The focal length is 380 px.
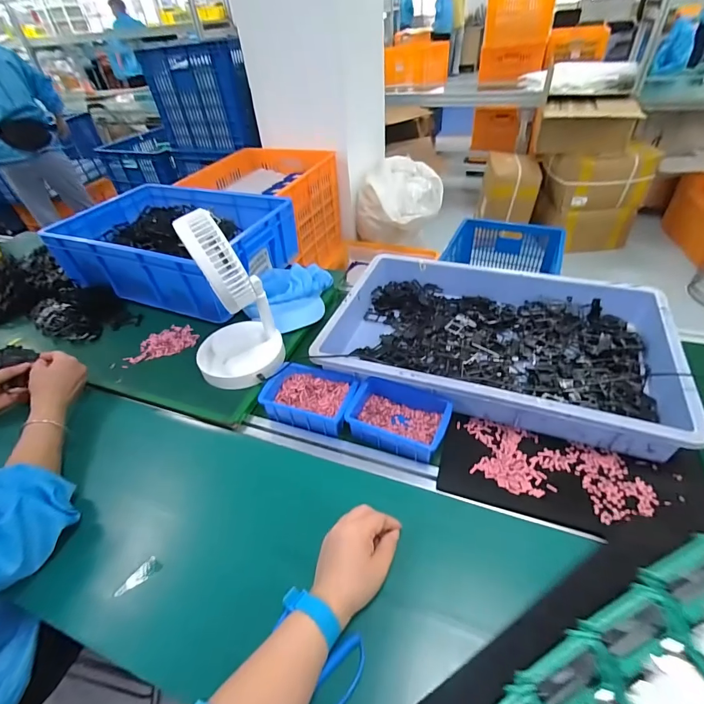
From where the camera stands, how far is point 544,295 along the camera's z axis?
30.45 inches

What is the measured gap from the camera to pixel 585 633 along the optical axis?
1.120 feet

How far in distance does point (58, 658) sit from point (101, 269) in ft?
2.328

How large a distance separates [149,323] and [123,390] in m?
0.199

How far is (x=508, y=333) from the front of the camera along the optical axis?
29.48 inches

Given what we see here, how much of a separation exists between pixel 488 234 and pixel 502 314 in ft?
4.466

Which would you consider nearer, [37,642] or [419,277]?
[37,642]

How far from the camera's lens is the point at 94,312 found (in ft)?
2.872

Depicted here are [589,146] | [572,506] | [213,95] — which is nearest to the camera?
[572,506]

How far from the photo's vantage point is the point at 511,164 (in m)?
2.133

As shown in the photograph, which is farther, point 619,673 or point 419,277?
point 419,277

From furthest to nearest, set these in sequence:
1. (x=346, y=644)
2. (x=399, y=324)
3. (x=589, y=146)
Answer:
(x=589, y=146) → (x=399, y=324) → (x=346, y=644)

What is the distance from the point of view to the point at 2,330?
86.2cm

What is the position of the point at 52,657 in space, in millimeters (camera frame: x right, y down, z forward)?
(-447, 457, 572)

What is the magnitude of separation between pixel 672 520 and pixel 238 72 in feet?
5.670

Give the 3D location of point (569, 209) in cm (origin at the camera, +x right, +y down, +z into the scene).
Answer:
(121.3, -79.4, 213.3)

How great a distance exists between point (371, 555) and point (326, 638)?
88 millimetres

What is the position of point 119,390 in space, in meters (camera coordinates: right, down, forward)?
(-0.421, 0.070, 0.694)

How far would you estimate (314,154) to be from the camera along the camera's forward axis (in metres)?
1.597

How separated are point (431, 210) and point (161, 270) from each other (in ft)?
3.659

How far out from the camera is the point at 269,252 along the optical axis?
35.80 inches

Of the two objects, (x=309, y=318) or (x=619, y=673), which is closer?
(x=619, y=673)

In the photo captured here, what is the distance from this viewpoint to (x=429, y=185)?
153.0 cm
